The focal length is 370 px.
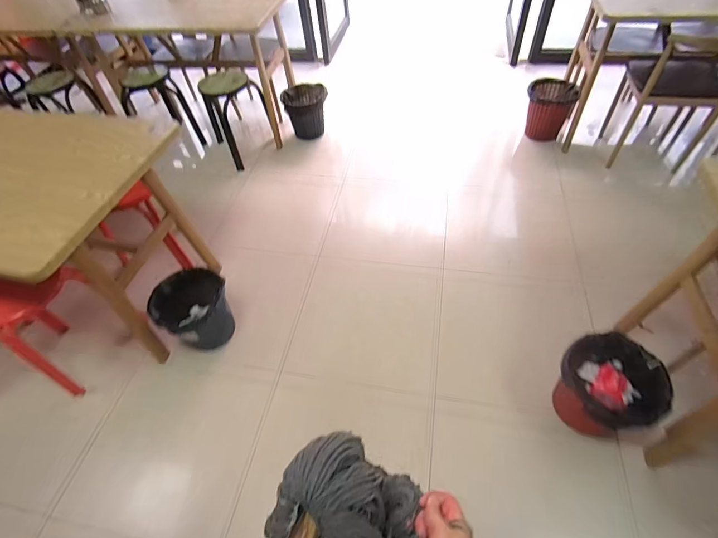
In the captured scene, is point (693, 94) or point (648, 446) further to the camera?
point (693, 94)

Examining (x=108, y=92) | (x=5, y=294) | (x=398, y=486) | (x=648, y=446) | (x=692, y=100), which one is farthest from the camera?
(x=108, y=92)

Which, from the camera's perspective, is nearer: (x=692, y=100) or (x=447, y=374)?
(x=447, y=374)

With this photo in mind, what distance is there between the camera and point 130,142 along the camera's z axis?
1245 mm

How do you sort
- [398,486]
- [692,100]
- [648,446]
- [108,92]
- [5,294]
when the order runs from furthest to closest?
[108,92] → [692,100] → [5,294] → [648,446] → [398,486]

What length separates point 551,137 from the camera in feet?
6.351

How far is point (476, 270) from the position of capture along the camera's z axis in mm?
1622

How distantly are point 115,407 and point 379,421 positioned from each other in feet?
3.147

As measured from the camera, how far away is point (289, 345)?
144.8 centimetres

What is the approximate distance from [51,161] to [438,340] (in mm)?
1399

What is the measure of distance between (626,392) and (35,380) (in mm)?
2029

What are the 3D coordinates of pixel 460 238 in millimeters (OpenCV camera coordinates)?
(467, -139, 1715)

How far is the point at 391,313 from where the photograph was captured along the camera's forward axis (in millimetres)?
1526

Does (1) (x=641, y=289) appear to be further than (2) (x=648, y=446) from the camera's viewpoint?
Yes

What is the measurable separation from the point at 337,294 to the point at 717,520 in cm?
131.3

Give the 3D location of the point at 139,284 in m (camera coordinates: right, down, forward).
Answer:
(-0.893, 0.064, 1.516)

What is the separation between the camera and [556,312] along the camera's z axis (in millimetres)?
1433

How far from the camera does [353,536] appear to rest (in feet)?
1.214

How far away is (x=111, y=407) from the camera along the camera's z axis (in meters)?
1.356

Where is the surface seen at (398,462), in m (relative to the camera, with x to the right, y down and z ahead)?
(0.129, 0.627, 1.210)

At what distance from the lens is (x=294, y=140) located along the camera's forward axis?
219.6cm

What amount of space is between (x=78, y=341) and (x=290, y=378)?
0.884 m

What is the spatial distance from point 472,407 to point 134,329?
1229 millimetres
